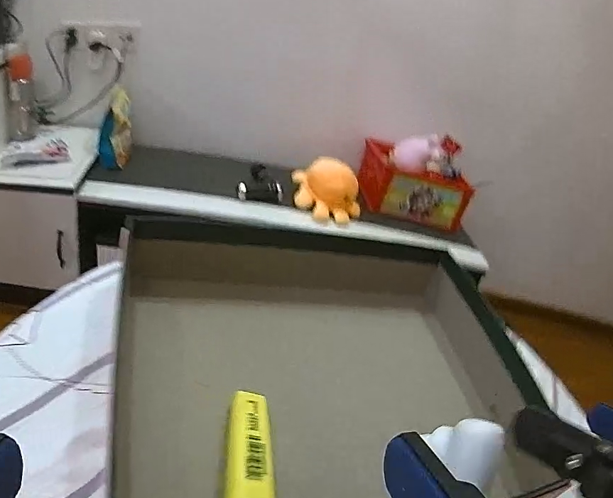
> Range to pixel (251, 116)?
(a) 1.29 metres
(b) 0.36 metres
(c) 0.68 metres
(d) 2.47 metres
(a) 1.29 metres
> Range to pixel (564, 364)?
(a) 0.81 metres
(b) 1.72 metres
(c) 0.38 metres
(d) 3.66 metres
(b) 1.72 metres
> Range to pixel (498, 184)?
(a) 1.54 metres
(b) 1.02 metres
(a) 1.54 metres
> Range to pixel (272, 366)?
(a) 0.29 metres
(b) 0.18 metres
(c) 0.45 metres
(a) 0.29 metres
> Range to pixel (206, 461)?
(a) 0.67 metres
(b) 0.22 metres
(c) 1.19 metres
(d) 0.38 metres
(b) 0.22 metres
> Range to pixel (64, 410)?
(a) 0.10 metres
(b) 0.21 metres
(b) 0.21 metres
